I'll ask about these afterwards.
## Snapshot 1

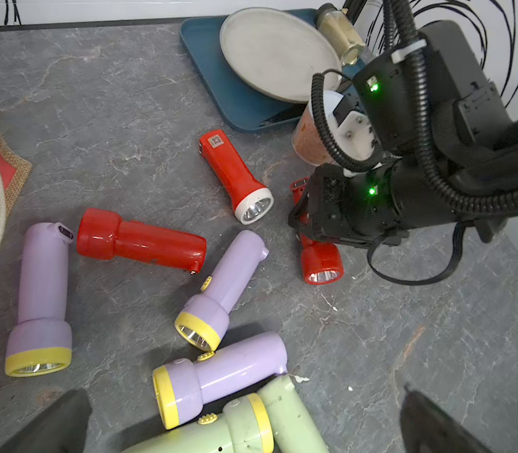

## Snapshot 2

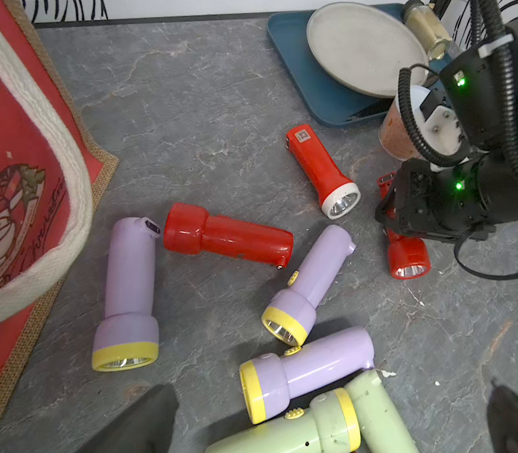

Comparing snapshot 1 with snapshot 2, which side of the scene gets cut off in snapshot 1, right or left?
Left
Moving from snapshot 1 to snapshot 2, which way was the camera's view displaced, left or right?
Left
